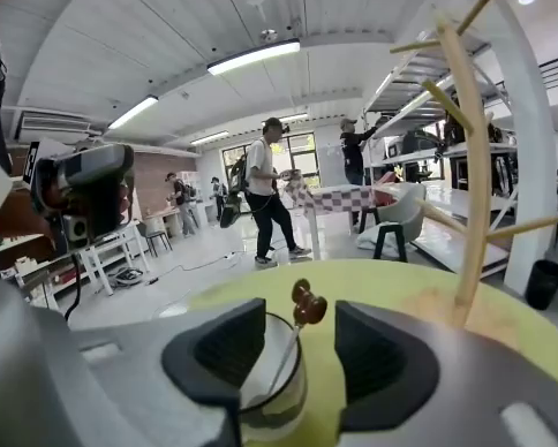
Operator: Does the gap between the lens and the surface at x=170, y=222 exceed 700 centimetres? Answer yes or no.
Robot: No.
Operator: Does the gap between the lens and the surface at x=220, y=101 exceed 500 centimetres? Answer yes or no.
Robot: No.
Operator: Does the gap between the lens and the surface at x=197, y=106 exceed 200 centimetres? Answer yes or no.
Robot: Yes.
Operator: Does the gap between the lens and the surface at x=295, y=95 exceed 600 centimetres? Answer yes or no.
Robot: No.
